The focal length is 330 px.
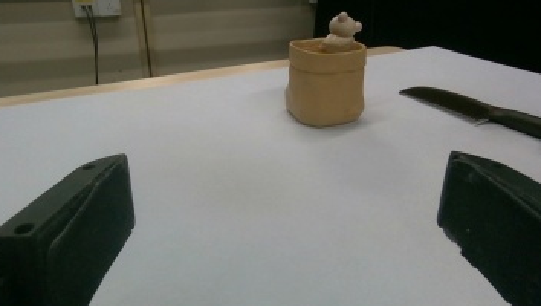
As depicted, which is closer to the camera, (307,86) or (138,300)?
(138,300)

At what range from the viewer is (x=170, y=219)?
0.222 metres

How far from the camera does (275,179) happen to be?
26.9cm

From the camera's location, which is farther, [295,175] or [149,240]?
[295,175]

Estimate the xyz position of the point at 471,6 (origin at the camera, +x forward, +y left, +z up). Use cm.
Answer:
(96.2, -57.1, 41.6)

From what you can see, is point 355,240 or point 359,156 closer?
point 355,240

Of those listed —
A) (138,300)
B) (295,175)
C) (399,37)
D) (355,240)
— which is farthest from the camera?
(399,37)

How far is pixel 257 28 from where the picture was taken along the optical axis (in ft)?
5.405

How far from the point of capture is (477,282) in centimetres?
19.5

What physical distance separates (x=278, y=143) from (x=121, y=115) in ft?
0.572

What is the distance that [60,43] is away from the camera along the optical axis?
1.233m

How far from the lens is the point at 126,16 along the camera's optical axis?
4.311 feet

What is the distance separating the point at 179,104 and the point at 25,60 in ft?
3.933

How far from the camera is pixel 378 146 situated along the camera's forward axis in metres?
0.322

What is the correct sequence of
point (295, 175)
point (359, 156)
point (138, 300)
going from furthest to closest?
point (359, 156)
point (295, 175)
point (138, 300)

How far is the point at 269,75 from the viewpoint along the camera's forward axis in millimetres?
478

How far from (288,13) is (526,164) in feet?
5.151

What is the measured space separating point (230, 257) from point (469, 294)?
135 millimetres

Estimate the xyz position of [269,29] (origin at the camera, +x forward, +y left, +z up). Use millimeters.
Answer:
(1686, 5, 630)

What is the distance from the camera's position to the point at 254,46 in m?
1.687

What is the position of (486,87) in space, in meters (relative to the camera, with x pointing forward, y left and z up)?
(0.478, -0.303, 0.091)

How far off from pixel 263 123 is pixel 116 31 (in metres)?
1.249

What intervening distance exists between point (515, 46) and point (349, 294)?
99.6cm
